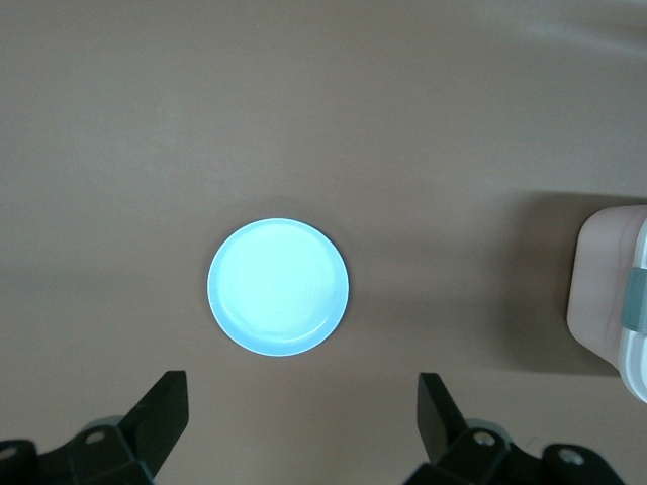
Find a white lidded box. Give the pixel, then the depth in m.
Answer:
(617, 292), 0.441 m

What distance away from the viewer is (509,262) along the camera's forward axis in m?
0.544

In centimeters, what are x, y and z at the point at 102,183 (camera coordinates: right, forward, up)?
(-29.6, 51.4, 8.4)

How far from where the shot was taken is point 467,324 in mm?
553

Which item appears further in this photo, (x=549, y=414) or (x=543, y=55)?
(x=549, y=414)

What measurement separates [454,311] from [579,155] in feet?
0.897

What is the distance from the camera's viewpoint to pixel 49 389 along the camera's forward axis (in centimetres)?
54.4

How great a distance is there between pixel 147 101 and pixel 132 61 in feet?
0.173

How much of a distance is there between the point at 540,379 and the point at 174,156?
60.1 cm

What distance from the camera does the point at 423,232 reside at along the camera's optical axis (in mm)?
535

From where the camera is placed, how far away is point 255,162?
1.695 feet

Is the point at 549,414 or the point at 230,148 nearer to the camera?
the point at 230,148

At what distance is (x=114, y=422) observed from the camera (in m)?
0.116

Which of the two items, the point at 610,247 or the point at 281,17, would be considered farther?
the point at 281,17

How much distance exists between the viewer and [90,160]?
0.510 meters

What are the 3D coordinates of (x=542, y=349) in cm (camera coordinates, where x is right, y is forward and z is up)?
(31.1, 56.0, -14.7)

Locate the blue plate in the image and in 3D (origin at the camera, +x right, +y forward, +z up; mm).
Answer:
(280, 286), at (-63, 535, -54)

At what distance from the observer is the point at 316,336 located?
532 millimetres

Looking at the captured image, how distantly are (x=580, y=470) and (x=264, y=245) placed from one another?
0.462m
